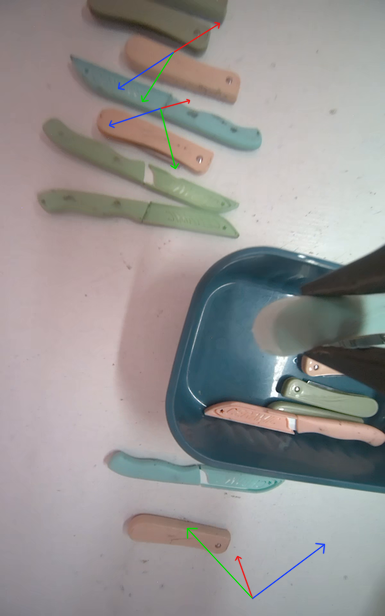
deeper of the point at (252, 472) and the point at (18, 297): point at (18, 297)
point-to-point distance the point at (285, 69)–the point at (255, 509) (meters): 0.458
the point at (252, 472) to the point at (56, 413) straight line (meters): 0.177
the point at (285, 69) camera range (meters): 0.214
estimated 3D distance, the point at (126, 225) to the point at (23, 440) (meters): 0.229
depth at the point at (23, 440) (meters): 0.211
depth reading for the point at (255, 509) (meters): 0.237
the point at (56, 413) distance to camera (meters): 0.212
